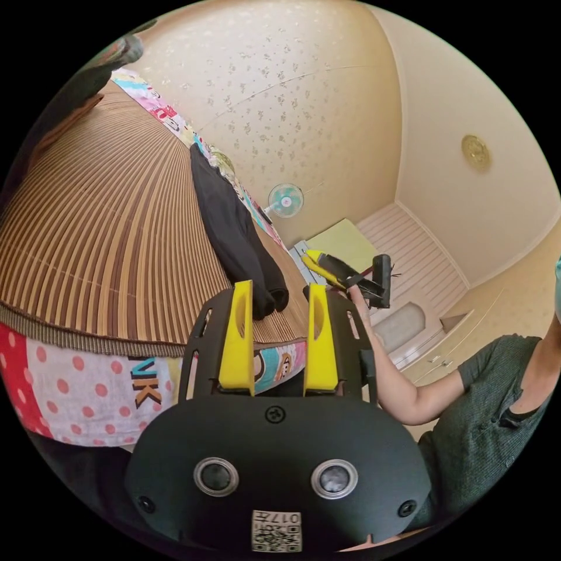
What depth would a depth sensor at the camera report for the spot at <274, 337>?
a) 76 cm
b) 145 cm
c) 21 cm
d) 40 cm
d)
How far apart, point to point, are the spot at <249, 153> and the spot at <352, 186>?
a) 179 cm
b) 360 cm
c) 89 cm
a)
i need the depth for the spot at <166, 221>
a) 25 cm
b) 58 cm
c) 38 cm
a)
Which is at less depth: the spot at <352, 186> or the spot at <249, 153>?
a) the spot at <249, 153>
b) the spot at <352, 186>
a)
